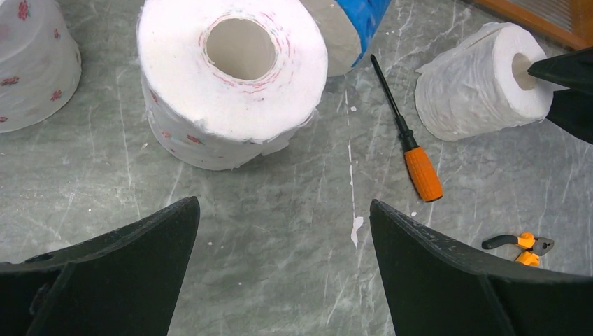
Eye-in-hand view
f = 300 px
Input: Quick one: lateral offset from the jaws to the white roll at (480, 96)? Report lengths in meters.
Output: 0.195 m to the right, roughly.
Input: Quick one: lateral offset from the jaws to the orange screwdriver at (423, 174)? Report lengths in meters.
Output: 0.150 m to the right, roughly.
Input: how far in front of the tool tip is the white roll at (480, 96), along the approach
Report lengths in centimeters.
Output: About 17.5 cm, forward only.
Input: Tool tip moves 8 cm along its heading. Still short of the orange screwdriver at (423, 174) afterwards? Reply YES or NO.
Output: YES
